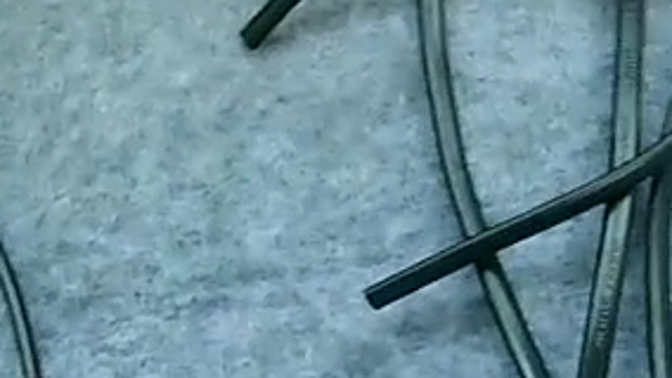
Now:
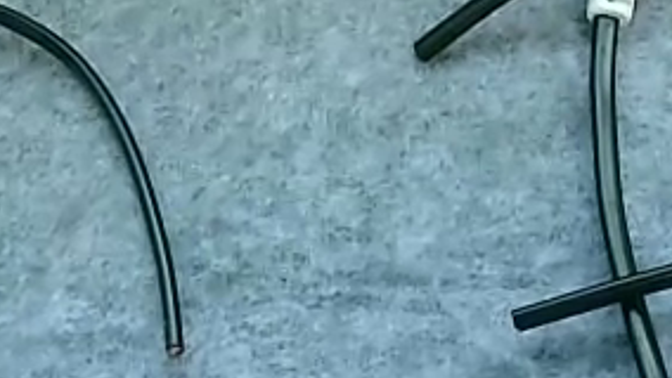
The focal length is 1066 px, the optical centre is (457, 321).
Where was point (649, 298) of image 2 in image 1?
[503, 255]
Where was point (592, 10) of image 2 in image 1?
out of view
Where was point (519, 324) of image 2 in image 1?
[374, 302]
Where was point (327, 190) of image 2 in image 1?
[171, 196]
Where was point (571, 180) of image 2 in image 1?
[414, 147]
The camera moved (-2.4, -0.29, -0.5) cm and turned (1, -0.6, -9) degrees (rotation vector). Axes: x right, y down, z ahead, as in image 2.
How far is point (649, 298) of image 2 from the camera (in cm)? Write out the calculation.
In image 1: (503, 255)
Lens distortion: small
Without the rotation = (503, 255) rotated by (-1, 0.6, 9) degrees = (522, 282)
Disparity in x = 522 - 649 = -127 px
Pixels from centre = 522 - 457 = 65 px
Depth = (focal length * move right - pixels from centre * move ahead) / disparity = (1066 * (-2.4) - 65 * (-0.5)) / (-127) = (-2558.4 - (-32.5)) / (-127) = -2525.9 / (-127) = 19.9 cm
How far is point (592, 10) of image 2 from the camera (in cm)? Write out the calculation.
In image 1: out of view, so can't triangulate
Depth: about 22.0 cm
